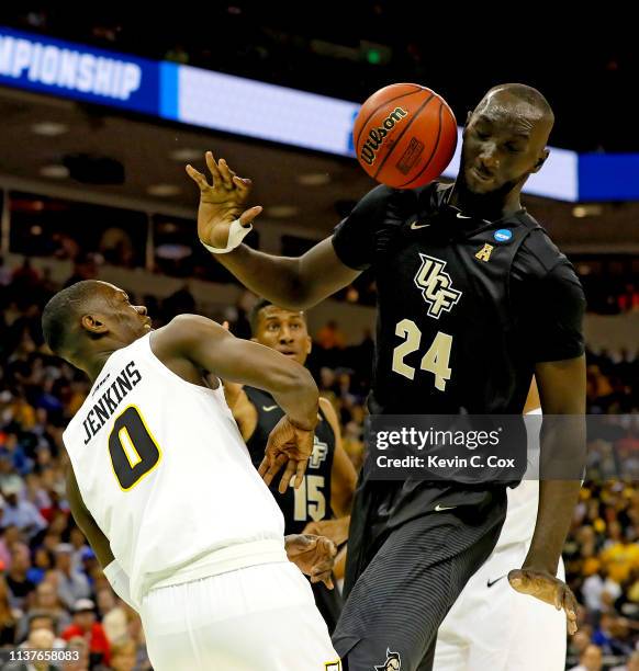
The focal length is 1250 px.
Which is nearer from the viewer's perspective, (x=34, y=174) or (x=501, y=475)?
(x=501, y=475)

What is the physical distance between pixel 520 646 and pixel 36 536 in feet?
25.9

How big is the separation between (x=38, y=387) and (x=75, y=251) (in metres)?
3.91

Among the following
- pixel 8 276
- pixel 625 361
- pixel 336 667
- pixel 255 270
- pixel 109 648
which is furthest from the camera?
pixel 625 361

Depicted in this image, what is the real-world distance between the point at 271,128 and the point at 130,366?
12.9m

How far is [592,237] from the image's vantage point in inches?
907

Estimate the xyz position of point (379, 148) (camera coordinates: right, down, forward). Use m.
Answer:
(0.18, -0.55, 3.68)

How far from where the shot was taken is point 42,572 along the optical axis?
36.0 feet

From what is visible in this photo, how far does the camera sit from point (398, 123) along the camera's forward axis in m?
3.72

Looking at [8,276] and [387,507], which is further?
[8,276]

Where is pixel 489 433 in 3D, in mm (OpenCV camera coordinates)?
(464, 269, 3426)

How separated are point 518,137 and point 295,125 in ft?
42.7

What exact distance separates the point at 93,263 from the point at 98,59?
404 centimetres

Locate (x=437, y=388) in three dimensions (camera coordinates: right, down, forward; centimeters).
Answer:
(32, 15, 342)

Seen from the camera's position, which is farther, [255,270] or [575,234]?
[575,234]

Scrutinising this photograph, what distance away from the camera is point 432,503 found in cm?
338

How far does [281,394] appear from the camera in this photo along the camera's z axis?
3.30m

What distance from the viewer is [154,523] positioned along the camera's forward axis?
325cm

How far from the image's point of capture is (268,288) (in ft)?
12.6

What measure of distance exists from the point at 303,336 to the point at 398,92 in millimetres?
1910

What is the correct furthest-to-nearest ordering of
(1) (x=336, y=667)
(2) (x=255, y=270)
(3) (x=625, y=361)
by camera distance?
(3) (x=625, y=361)
(2) (x=255, y=270)
(1) (x=336, y=667)

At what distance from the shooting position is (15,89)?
47.3 feet

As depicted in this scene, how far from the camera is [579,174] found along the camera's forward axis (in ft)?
62.4
